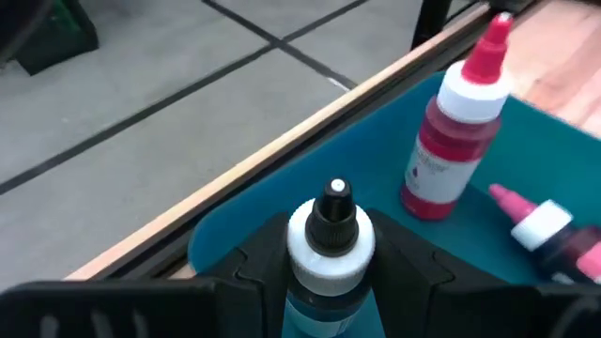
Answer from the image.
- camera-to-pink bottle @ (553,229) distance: 15.8 cm.
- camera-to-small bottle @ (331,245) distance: 8.3 cm.
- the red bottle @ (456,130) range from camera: 13.9 cm.
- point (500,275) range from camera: 17.2 cm.
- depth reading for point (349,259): 8.5 cm.
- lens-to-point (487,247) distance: 18.3 cm.
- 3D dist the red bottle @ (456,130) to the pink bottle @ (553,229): 8.0 cm.
